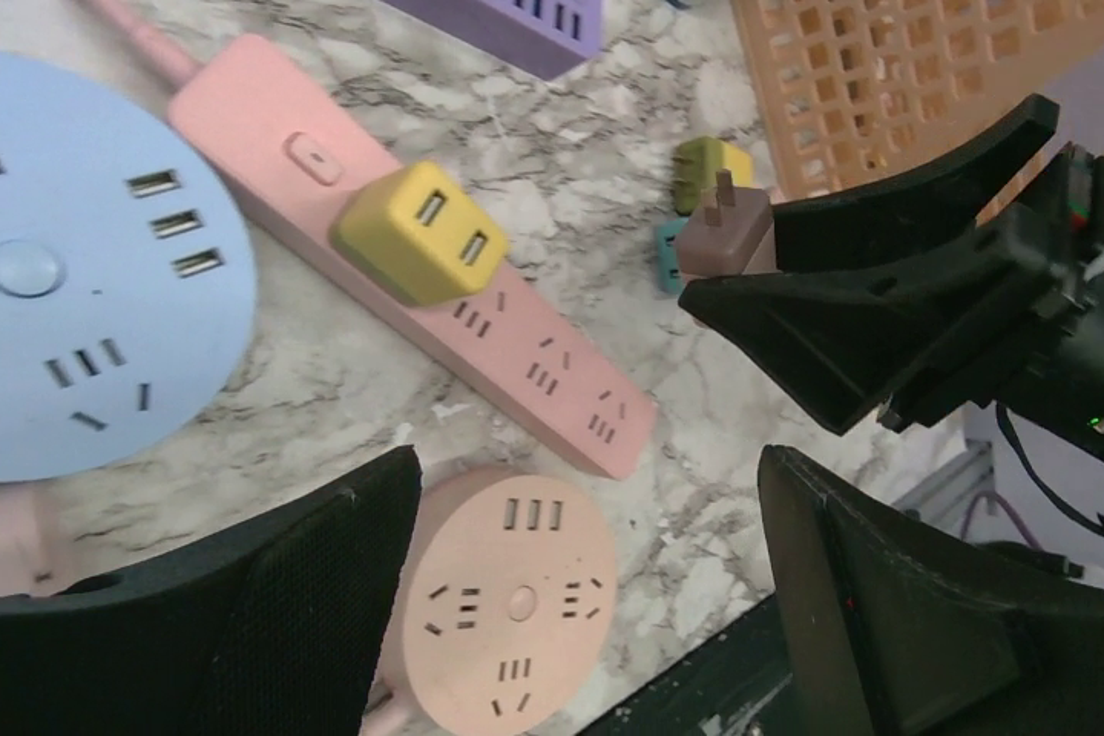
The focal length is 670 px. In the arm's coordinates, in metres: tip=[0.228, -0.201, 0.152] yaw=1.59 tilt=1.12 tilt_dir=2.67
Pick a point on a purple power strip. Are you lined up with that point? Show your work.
Purple power strip: at (540, 34)
Going straight down, the gripper lands at: (332, 437)
Gap right in the picture ≈ 0.071 m
Gap up in the picture ≈ 0.172 m
Picture right, in the arm's axes = (cos(yaw), sin(yaw)) = (cos(1.59), sin(1.59)) = (-0.019, 1.000)
Picture up, in the arm's axes = (-sin(yaw), cos(yaw)) = (-1.000, -0.019)
Move = gap right × picture right + gap up × picture up = 0.071 × (-0.019, 1.000) + 0.172 × (-1.000, -0.019) = (-0.173, 0.068) m
Target = tip + move = (0.228, -0.201) + (-0.173, 0.068) = (0.055, -0.133) m
Distance to move = √((-0.173)² + 0.068²) = 0.186 m
Lined up (within 0.02 m)? 0.186 ≥ 0.02, so no
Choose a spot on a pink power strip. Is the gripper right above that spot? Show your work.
Pink power strip: at (296, 157)
Going straight down, the gripper lands at: (332, 437)
Gap right in the picture ≈ -0.026 m
Gap up in the picture ≈ 0.092 m
Picture right, in the arm's axes = (cos(yaw), sin(yaw)) = (cos(1.59), sin(1.59)) = (-0.019, 1.000)
Picture up, in the arm's axes = (-sin(yaw), cos(yaw)) = (-1.000, -0.019)
Move = gap right × picture right + gap up × picture up = -0.026 × (-0.019, 1.000) + 0.092 × (-1.000, -0.019) = (-0.092, -0.028) m
Target = tip + move = (0.228, -0.201) + (-0.092, -0.028) = (0.136, -0.229) m
Distance to move = √((-0.092)² + (-0.028)²) = 0.096 m
Lined up (within 0.02 m)? 0.096 ≥ 0.02, so no
